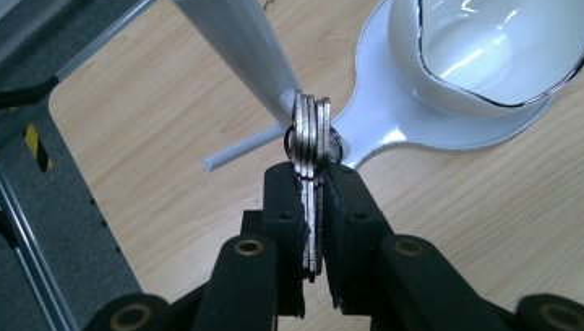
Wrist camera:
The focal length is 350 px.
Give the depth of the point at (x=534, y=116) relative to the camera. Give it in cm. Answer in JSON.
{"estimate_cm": 29.6}
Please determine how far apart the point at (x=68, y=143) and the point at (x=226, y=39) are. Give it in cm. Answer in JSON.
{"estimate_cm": 37.7}
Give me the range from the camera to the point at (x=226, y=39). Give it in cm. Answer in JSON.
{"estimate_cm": 10.9}
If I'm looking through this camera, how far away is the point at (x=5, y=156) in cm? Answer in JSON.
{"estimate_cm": 119.0}
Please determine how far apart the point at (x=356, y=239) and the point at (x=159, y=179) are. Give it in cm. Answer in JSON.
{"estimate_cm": 32.6}
